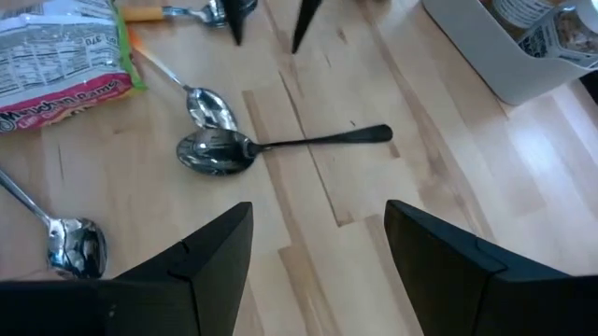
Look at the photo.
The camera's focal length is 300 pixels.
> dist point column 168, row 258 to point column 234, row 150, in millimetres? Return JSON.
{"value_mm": 198}
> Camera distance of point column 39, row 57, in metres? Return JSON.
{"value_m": 0.233}
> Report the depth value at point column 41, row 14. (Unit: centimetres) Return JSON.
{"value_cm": 23.8}
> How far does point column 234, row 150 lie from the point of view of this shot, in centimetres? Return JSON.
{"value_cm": 25.9}
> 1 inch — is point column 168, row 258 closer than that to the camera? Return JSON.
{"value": false}
